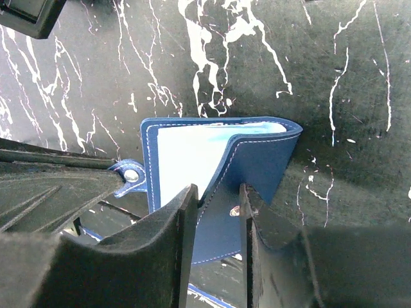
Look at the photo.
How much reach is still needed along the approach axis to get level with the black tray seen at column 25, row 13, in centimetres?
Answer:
Approximately 11.3 cm.
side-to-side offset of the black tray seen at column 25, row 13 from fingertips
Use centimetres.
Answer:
13.1 cm left.
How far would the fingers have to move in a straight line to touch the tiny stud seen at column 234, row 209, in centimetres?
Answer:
Approximately 1.9 cm.
